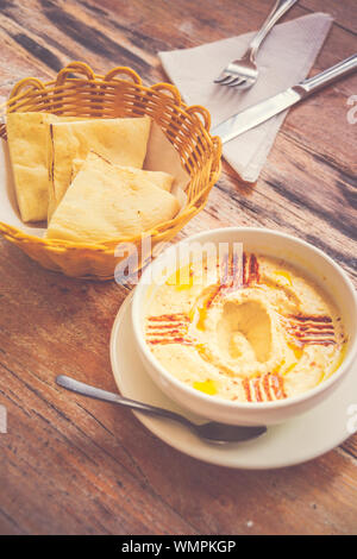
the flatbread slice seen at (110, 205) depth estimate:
0.544 m
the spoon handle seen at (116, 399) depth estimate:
0.473 m
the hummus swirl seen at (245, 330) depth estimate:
0.522 m
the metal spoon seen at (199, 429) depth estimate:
0.467 m
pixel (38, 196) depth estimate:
0.579 m
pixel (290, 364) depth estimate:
0.485 m
